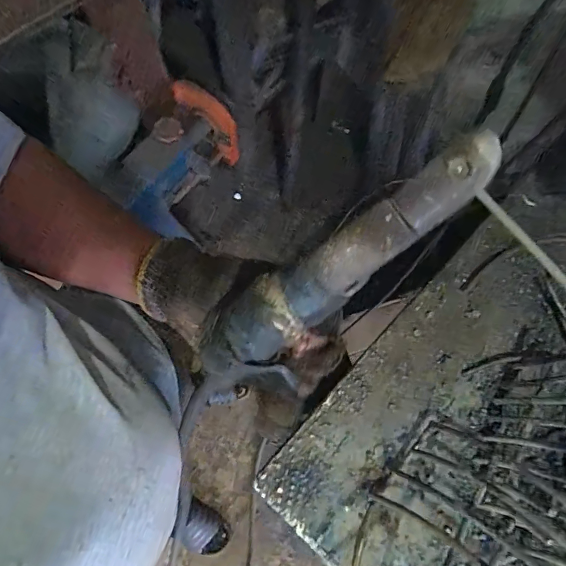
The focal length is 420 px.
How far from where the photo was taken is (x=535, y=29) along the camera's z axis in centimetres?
67.5

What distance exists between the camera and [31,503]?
0.21 metres

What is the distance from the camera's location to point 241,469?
1.17m

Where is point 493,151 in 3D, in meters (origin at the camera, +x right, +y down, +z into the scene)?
(0.089, -0.056, 0.176)

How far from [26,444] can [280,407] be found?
14.5cm

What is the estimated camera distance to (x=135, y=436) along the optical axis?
28.1 cm

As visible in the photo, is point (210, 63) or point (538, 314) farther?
point (210, 63)

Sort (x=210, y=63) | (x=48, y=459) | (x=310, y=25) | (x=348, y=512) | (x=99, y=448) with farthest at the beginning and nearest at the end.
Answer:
(x=210, y=63)
(x=310, y=25)
(x=348, y=512)
(x=99, y=448)
(x=48, y=459)

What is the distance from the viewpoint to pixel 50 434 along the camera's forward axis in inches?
9.19

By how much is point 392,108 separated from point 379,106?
0.05 m

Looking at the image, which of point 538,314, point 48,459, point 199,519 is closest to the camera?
point 48,459

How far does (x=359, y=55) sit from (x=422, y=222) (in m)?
1.03

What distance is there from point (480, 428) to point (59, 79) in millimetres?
1041

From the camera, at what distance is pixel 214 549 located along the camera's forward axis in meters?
1.10

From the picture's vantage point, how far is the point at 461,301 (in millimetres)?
406

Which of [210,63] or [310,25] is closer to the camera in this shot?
[310,25]

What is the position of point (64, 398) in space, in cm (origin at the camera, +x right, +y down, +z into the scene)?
(-13.0, 6.8, 24.7)

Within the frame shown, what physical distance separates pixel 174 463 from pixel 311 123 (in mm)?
1195

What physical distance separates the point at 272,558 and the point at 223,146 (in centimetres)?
108.5

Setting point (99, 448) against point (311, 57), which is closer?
point (99, 448)

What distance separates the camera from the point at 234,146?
1046 millimetres

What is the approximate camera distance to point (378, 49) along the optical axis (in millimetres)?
1016

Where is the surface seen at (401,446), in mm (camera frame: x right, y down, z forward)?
(103, 142, 363)
